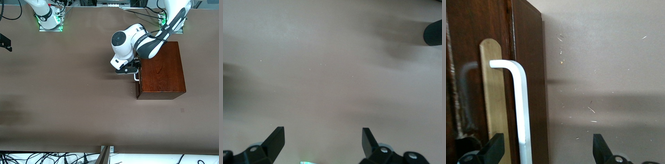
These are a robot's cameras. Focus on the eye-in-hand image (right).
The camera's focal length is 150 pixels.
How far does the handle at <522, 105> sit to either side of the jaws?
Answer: 21 mm left
